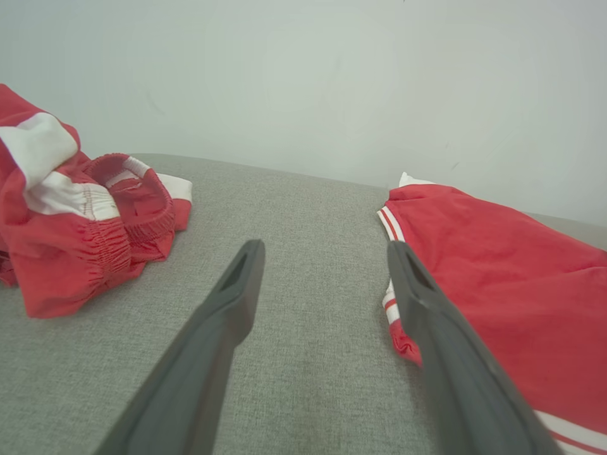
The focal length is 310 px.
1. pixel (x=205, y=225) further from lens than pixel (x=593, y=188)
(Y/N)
N
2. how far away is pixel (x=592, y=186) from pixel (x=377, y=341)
I get 0.698 meters.
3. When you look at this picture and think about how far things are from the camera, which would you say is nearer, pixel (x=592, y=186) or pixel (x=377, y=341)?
pixel (x=377, y=341)
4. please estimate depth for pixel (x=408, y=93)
Approximately 0.532 meters.
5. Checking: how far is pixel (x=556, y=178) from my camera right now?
Somewhere near 0.592 meters.
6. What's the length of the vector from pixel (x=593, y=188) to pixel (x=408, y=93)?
Around 0.454 meters.
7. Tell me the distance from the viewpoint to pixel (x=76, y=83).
Close to 0.549 meters.
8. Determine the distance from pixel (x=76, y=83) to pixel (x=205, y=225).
Close to 0.480 meters.
